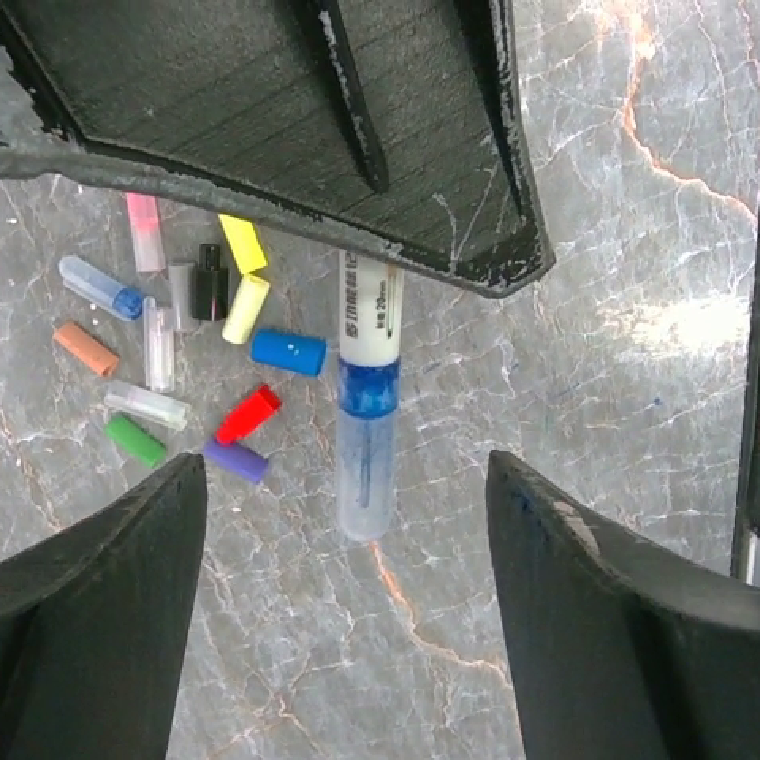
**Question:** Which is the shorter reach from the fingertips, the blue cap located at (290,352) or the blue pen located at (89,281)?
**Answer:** The blue cap

